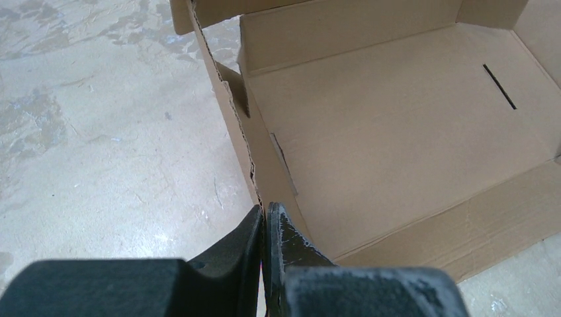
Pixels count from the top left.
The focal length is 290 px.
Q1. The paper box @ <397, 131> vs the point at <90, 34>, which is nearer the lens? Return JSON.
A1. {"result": "paper box @ <397, 131>"}

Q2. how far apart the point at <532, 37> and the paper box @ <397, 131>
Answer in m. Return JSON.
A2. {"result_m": 0.211}

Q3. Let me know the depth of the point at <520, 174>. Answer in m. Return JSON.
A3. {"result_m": 0.268}

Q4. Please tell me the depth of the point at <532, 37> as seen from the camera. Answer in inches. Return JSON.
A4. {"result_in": 12.7}

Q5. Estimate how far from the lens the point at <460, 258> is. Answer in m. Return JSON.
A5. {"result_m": 0.227}

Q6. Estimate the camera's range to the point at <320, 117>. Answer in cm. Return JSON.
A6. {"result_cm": 28.0}

